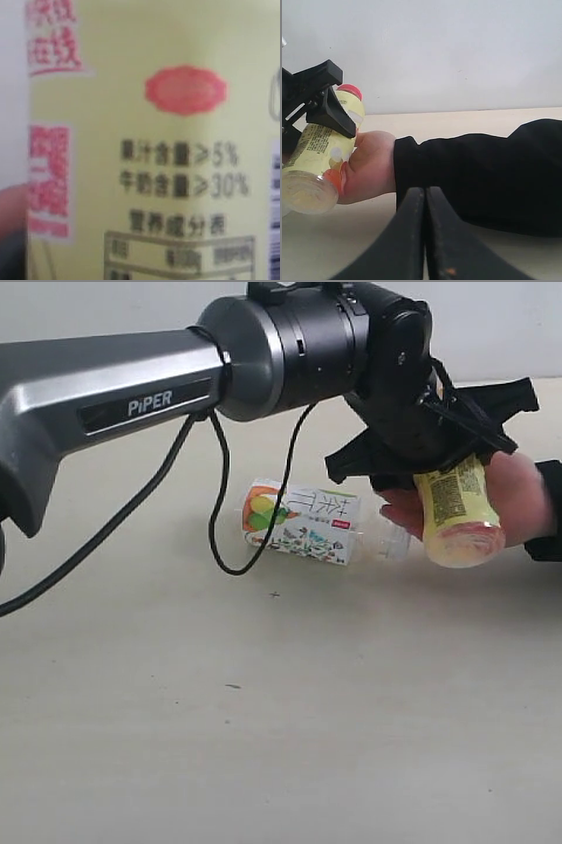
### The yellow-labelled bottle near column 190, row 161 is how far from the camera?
76 mm

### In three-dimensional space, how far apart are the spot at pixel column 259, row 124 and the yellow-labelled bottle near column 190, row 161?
11 mm

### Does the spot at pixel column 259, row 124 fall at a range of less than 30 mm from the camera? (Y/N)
N

